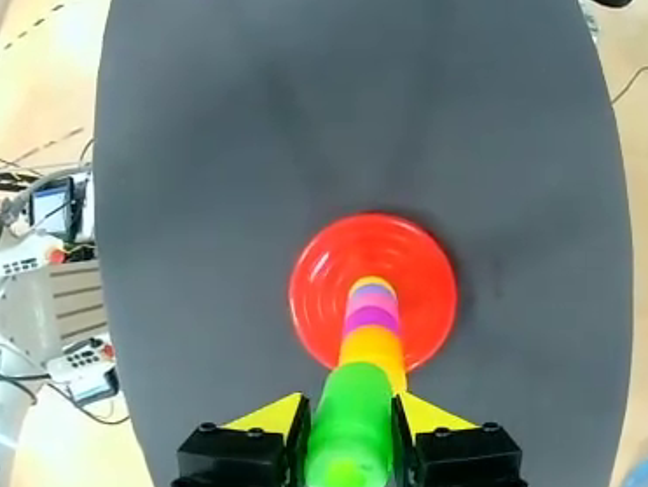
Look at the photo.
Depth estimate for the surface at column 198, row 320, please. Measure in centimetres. 41.4 centimetres
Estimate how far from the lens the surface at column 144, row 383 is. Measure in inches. 17.0 inches
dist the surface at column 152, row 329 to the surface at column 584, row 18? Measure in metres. 0.683 metres
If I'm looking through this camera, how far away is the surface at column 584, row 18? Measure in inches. 12.6 inches
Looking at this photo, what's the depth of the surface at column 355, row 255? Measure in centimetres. 35.8 centimetres
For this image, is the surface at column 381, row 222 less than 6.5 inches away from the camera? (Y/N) N
